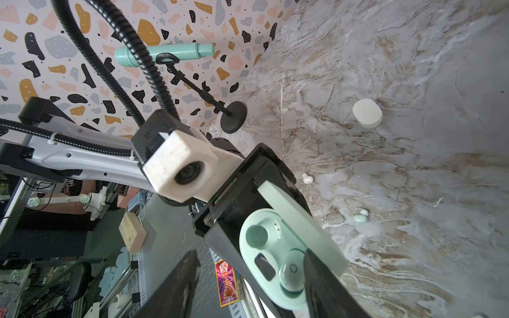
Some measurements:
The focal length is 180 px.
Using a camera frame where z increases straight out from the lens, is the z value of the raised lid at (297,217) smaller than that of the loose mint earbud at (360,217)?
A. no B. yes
B
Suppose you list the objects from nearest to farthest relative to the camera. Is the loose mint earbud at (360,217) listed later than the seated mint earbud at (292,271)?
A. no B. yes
B
